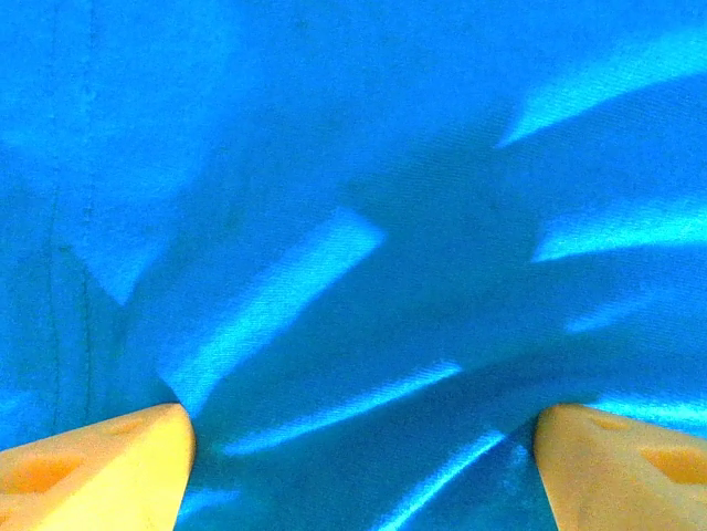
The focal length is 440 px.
Along the viewing direction, how far away is the spot at (633, 183)?
85 millimetres

At what distance from the camera does the spot at (402, 128) appear?
84 millimetres

How far does the spot at (208, 53) lie from the point of view of this shot?
86 millimetres

Can you estimate how far the spot at (252, 490) is from the spot at (177, 141)?
77 millimetres

The spot at (677, 22) — depth?
81 millimetres

So how far away from us is the spot at (372, 386) in this picture?
92 millimetres

Please tell me the depth of the spot at (177, 141) as seen from the camera.
87 millimetres

is the camera less than 53 millimetres away from the spot at (252, 490)
Return a boolean.
false

